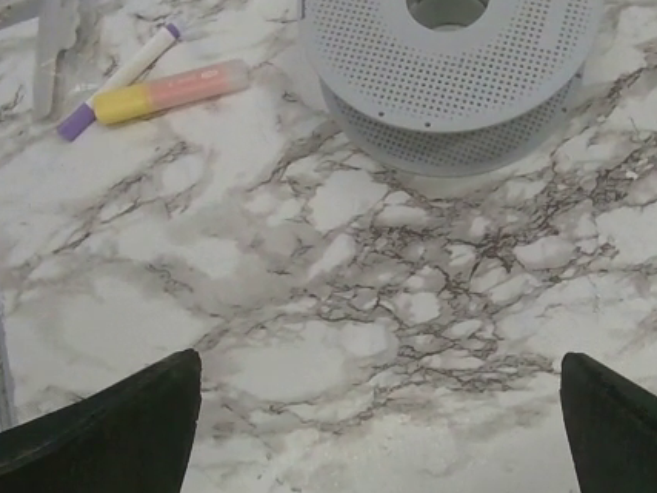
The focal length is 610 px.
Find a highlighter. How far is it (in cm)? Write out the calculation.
Pixel: (133, 102)
Edge pixels: (94, 112), (248, 73)
Span in pixels = sqrt((248 - 94)**2 + (112 - 73)**2) = 159 px
Real span ~ 12.0 cm
Depth = focal length * real span / span in pixels = 610 * 12.0 / 159 = 46.0 cm
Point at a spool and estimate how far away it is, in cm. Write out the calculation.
Pixel: (448, 25)
Edge pixels: (303, 44), (591, 44)
Span in pixels = 591 - 303 = 288 px
Real span ~ 18.2 cm
Depth = focal length * real span / span in pixels = 610 * 18.2 / 288 = 38.5 cm
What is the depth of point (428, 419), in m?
0.390
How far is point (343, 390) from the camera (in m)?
0.399
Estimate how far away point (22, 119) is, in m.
0.476
